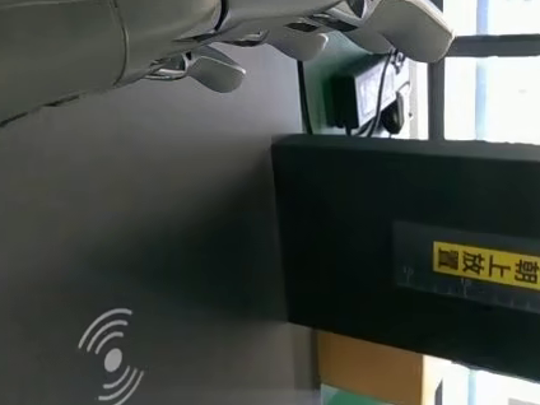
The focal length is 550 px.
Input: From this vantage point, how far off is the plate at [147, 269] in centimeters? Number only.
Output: 28.6
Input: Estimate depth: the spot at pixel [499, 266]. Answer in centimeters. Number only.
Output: 31.2
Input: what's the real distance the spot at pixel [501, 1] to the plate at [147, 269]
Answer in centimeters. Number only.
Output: 281.6
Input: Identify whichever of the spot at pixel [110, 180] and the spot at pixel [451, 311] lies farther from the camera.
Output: spot at pixel [451, 311]
